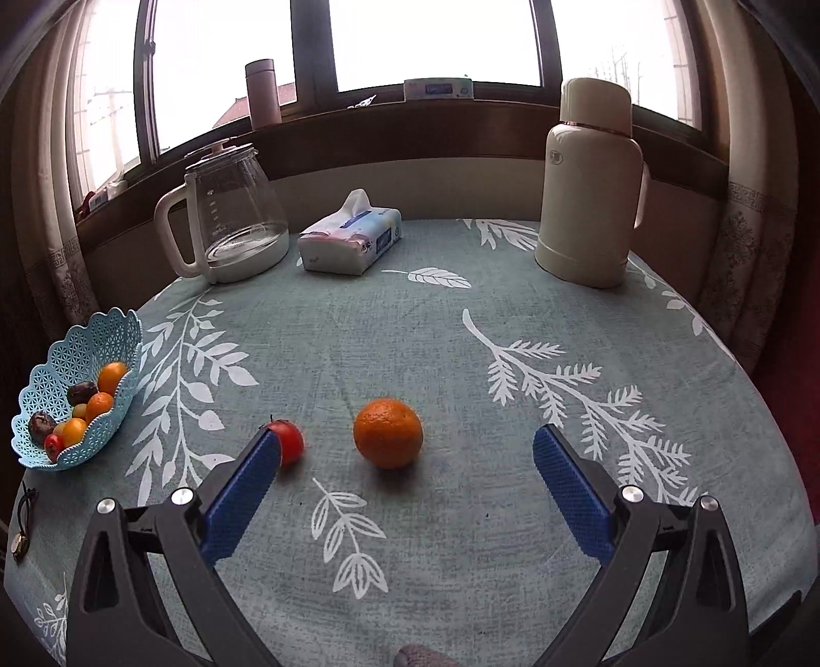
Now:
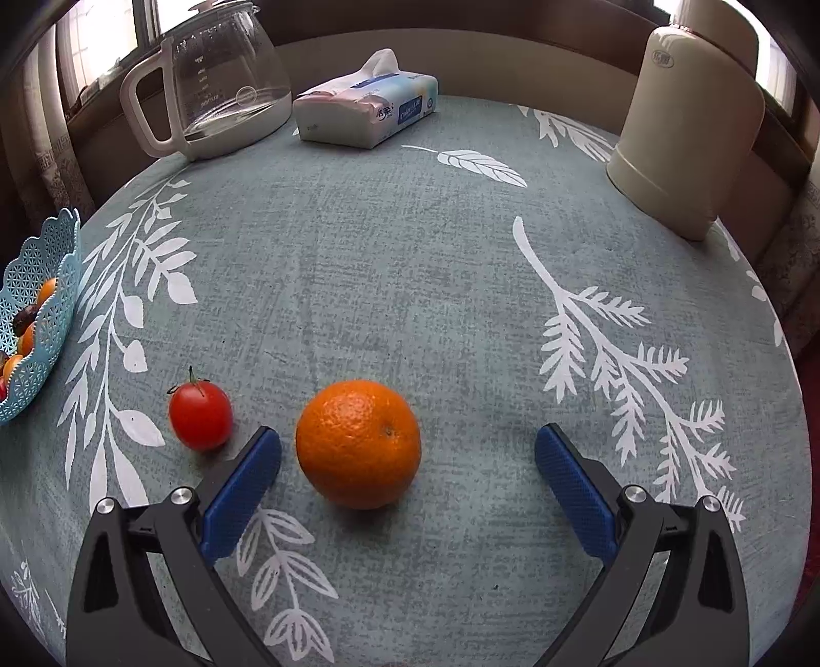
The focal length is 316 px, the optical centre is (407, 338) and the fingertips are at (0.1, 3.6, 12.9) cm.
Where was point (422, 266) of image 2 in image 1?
[408, 349]
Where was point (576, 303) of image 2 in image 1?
[508, 352]
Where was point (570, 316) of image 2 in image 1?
[504, 360]
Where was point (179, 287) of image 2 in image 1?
[239, 375]
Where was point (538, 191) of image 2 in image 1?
[479, 288]
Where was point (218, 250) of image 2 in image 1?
[266, 350]
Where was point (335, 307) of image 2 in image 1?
[359, 379]
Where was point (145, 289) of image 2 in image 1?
[208, 378]
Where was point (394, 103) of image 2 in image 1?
[372, 238]
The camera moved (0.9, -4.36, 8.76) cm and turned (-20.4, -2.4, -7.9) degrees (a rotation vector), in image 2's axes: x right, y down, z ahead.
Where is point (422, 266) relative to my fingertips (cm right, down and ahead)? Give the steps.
Same point in image 1: (408, 349)
Lens distortion: small
With the camera's turn undone = (408, 349) rotated by (20.4, 2.4, 7.9) degrees = (428, 234)
Parallax in y = 234 − 266 = -32 px
Pixels from centre = 234 − 338 = -104 px
Depth = (focal length × move down − pixels from centre × move ahead) / parallax = (316 × (-4.36) − (-104) × 8.76) / (-32) = (-1377.76 − (-911.04)) / (-32) = -466.72 / (-32) = 14.6 cm
Right of the camera = (x − centre x) × depth / focal length = (422 − 407) × 14.6 / 316 = 0.7 cm
Down from the camera = (y − centre y) × depth / focal length = (266 − 338) × 14.6 / 316 = -3.3 cm
From the fingertips = (right, down, depth) − fingertips = (0.7, -3.3, 14.6) − (0.1, 3.6, 12.9) = (0.6, -6.9, 1.7) cm
Between the fingers? no
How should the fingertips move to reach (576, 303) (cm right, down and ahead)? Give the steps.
Same point in image 1: (508, 352)
Lens distortion: too large to triangulate
Estimated depth ≈ 14.0 cm
Right of the camera ≈ 8.4 cm
Down from the camera ≈ -1.7 cm
From the fingertips = (right, down, depth) − fingertips = (8.4, -1.7, 14.0) − (0.1, 3.6, 12.9) = (8.3, -5.3, 1.1) cm
Between the fingers? no
